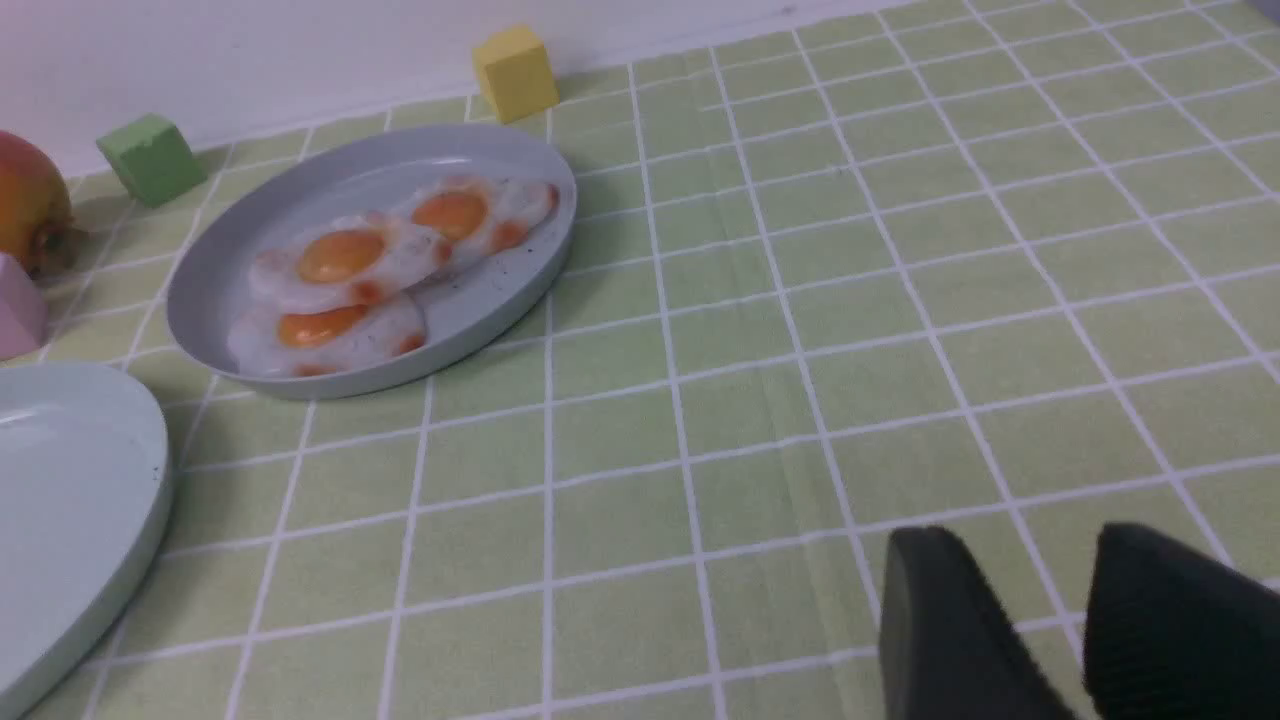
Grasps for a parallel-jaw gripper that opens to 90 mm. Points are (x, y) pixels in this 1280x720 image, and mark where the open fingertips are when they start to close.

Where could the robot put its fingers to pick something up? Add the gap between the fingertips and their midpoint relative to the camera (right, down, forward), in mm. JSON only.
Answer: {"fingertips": [[417, 335], [475, 404]], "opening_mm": 55, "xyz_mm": [-84, -3, 357]}

